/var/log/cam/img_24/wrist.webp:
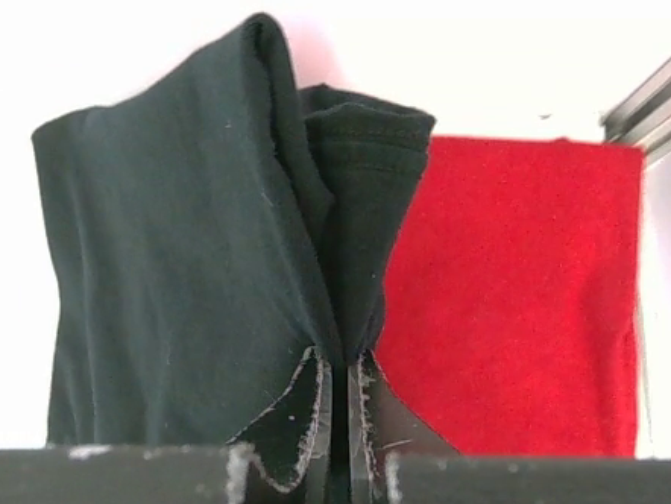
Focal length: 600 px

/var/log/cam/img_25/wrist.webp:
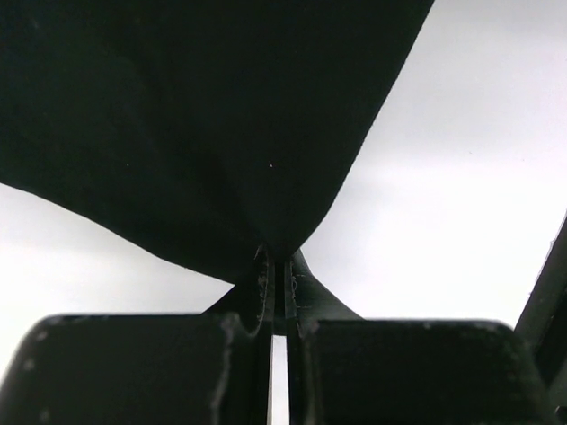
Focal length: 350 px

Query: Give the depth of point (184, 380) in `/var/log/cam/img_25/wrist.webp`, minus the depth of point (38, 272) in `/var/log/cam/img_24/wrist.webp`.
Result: -12.8 inches
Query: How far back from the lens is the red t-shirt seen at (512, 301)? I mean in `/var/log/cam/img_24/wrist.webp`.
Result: 12.9 inches
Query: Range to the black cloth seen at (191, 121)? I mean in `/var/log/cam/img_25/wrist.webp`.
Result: 6.8 inches
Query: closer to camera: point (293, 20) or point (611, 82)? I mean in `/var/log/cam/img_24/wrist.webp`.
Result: point (293, 20)
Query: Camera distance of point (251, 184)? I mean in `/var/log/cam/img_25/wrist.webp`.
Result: 7.2 inches
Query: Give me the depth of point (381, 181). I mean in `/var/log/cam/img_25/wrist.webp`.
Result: 7.5 inches
